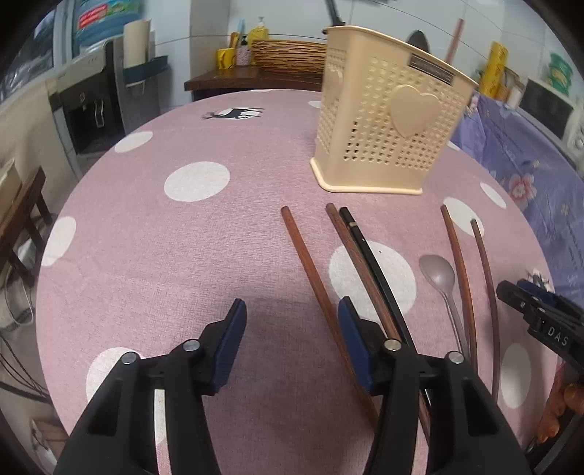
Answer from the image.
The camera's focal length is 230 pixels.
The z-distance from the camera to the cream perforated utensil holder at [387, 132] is 16.3cm.
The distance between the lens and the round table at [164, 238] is 15.9cm.
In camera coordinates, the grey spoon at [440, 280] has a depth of 15.8cm.
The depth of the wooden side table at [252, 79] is 57.8cm.
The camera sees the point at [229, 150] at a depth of 24.7cm.
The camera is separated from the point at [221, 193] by 19.6cm.
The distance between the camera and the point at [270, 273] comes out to 15.1cm.
